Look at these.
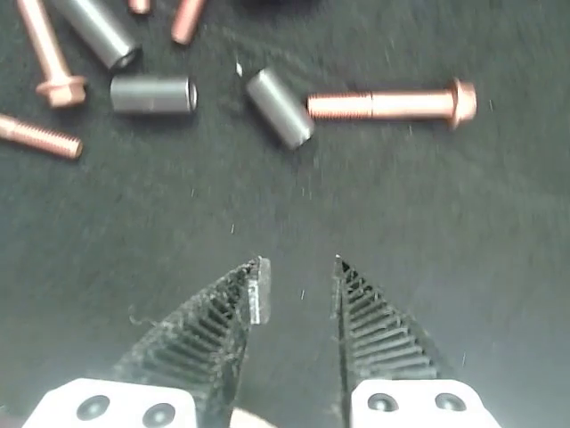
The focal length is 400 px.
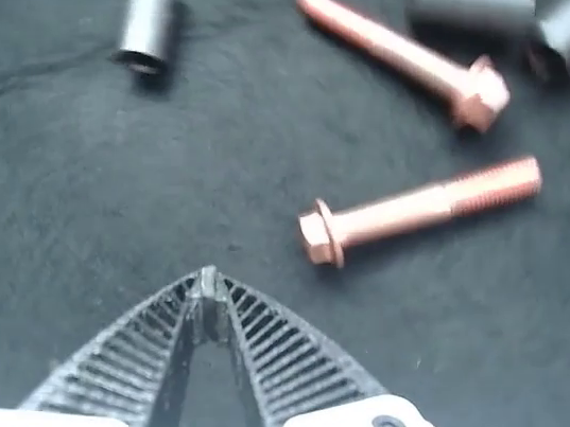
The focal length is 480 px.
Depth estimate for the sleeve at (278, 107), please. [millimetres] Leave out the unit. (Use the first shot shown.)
185
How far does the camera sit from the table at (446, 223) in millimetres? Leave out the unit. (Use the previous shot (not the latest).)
213
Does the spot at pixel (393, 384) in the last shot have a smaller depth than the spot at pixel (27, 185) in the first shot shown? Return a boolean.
true
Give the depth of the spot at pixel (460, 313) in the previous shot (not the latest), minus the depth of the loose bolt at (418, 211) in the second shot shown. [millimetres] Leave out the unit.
86
